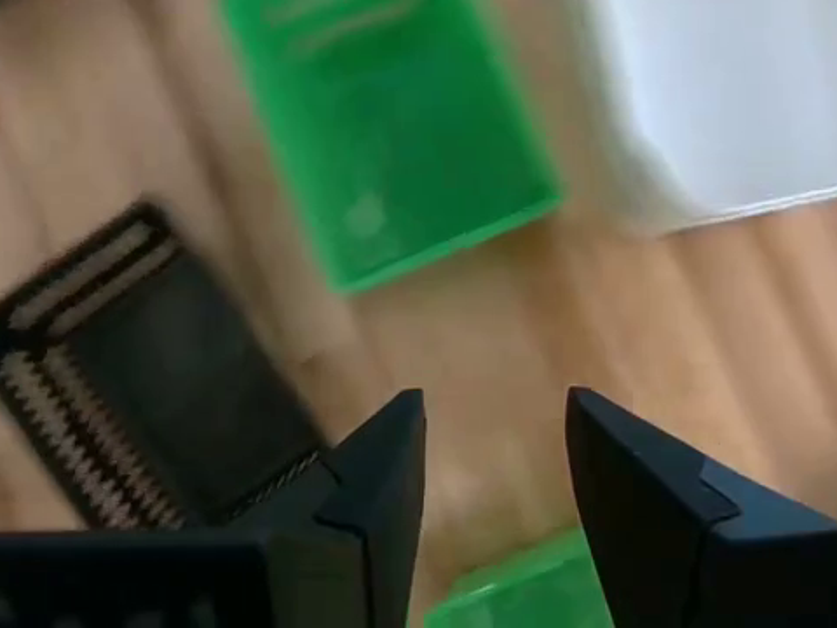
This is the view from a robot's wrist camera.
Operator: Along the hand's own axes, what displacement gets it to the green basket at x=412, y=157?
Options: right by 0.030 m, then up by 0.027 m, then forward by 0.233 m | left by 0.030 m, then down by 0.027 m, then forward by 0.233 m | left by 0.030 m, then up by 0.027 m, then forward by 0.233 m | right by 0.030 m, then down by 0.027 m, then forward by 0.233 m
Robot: left by 0.030 m, then up by 0.027 m, then forward by 0.233 m
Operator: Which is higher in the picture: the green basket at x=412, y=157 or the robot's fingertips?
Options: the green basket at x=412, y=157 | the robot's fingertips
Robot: the green basket at x=412, y=157
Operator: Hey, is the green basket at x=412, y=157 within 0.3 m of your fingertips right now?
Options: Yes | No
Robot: Yes
